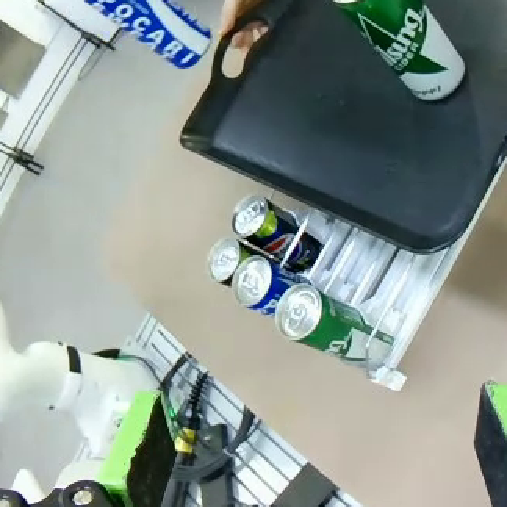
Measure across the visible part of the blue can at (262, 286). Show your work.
True size ≈ 5.0 cm
Opposite edges: (250, 307), (276, 263)
Size in pixels = √((276 − 250)² + (307 − 263)²) = 51 px
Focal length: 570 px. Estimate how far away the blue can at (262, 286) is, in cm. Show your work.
Distance = focal length × true size ÷ size in pixels = 570 × 5.0 ÷ 51 = 55.9 cm
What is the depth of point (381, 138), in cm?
51.2
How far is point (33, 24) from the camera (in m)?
3.719
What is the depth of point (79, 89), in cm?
394.2
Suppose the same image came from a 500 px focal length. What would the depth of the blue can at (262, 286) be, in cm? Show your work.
Distance = focal length × true size ÷ size in pixels = 500 × 5.0 ÷ 51 = 49.0 cm
